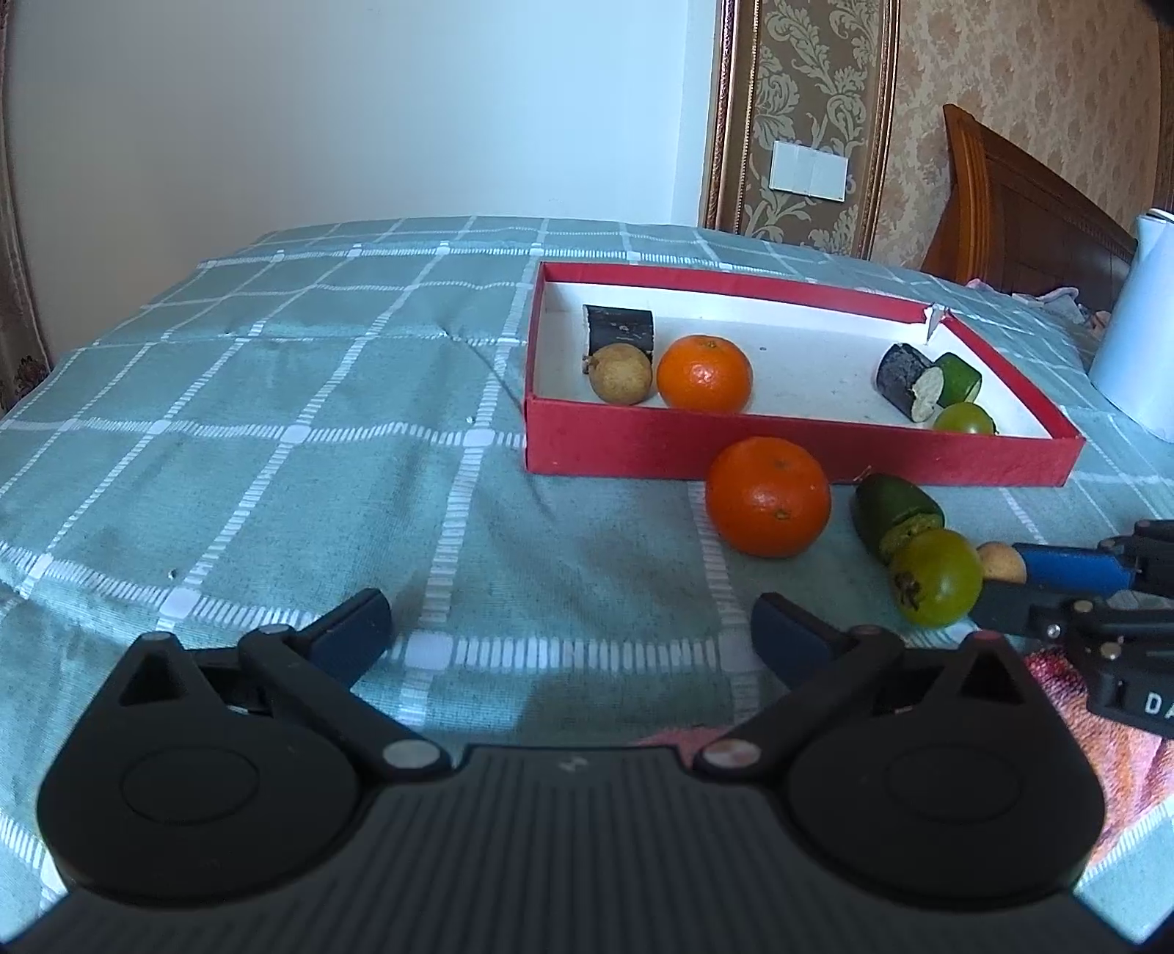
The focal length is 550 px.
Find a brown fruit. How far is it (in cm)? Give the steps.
Location: (617, 369)
Opposite edges: (588, 373), (651, 373)
Size in pixels = 651 - 588 = 63 px
Real size ≈ 2.9 cm
Depth = focal length × real size / size in pixels = 550 × 2.9 / 63 = 25.3 cm
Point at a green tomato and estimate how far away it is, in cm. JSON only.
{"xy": [935, 574], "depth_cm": 14.1}
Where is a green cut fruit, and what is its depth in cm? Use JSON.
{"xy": [890, 508], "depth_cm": 17.0}
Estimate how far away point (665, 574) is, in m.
0.173
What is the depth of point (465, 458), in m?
0.217
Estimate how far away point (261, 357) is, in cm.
28.6
